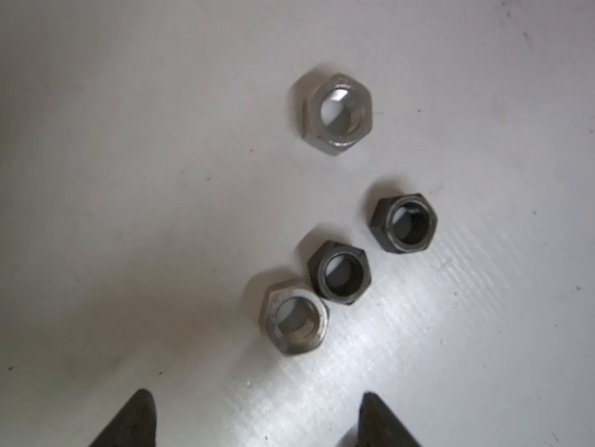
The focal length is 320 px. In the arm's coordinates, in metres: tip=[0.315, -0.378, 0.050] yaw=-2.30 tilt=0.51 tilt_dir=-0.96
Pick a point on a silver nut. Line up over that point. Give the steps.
Silver nut: pixel (294, 317)
Spot straight below the gripper: (249, 369)
Gap right in the picture ~ 0.017 m
Gap up in the picture ~ 0.019 m
Picture right, in the arm's axes = (cos(yaw), sin(yaw)) = (cos(-2.30), sin(-2.30)) = (-0.666, -0.746)
Picture up, in the arm's axes = (-sin(yaw), cos(yaw)) = (0.746, -0.666)
Move = gap right * picture right + gap up * picture up = 0.017 * (-0.666, -0.746) + 0.019 * (0.746, -0.666) = (0.003, -0.025) m
New position = tip + move = (0.315, -0.378) + (0.003, -0.025) = (0.318, -0.403) m
Length of the move = sqrt(0.003**2 + (-0.025)**2) = 0.025 m
Lined up before moving (within 0.02 m)? 0.025 >= 0.02, so no
